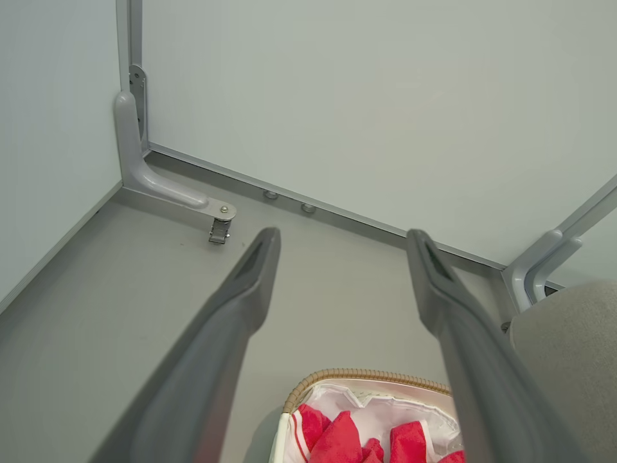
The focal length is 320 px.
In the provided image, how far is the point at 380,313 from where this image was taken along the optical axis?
0.715 metres

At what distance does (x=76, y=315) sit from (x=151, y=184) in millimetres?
274

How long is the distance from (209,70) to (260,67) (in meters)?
0.104

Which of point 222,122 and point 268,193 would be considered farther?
point 268,193

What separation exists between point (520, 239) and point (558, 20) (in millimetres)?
498

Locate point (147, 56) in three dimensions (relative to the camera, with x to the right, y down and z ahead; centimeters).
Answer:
(-31.4, -34.2, 63.9)

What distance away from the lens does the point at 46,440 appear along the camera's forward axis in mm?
408

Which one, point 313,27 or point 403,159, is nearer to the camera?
point 313,27

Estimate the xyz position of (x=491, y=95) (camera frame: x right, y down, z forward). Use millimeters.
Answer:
(344, -257, 564)

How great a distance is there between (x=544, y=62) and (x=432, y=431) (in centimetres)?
65.0

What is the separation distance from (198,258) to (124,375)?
0.261 meters

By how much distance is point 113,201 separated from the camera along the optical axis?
2.392 ft

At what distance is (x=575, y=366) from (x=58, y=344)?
0.824m

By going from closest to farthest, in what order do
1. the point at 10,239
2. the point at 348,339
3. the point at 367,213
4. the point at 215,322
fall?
the point at 215,322 → the point at 10,239 → the point at 348,339 → the point at 367,213

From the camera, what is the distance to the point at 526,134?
0.597m

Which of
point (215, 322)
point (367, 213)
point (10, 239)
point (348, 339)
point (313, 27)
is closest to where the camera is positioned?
point (215, 322)

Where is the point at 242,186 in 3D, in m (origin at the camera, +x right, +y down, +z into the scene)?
(-0.180, -0.125, 0.892)

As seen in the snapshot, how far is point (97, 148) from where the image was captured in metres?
0.544

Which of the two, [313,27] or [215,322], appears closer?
[215,322]

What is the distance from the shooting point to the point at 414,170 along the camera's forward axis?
0.695 m

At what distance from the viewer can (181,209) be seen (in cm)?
77.1

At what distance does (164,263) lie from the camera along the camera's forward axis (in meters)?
0.655

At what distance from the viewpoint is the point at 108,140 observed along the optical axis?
0.572 metres
